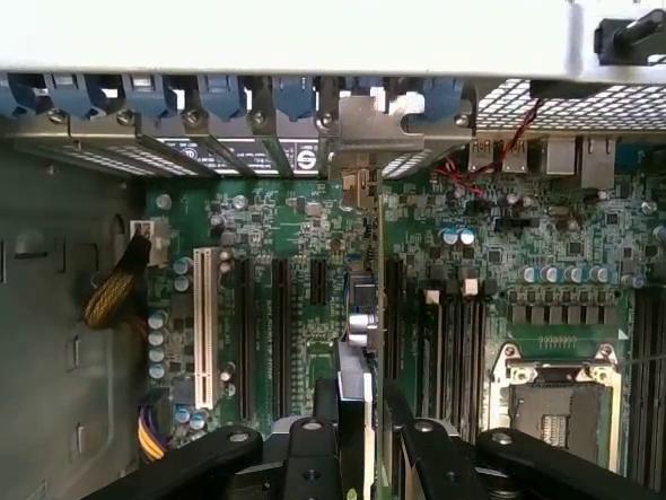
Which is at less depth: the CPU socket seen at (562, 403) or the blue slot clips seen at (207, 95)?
blue slot clips
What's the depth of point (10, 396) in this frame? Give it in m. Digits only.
0.146
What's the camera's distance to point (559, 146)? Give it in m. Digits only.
0.219
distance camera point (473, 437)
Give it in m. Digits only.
0.249
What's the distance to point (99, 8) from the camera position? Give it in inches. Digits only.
3.5
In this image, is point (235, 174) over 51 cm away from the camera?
No
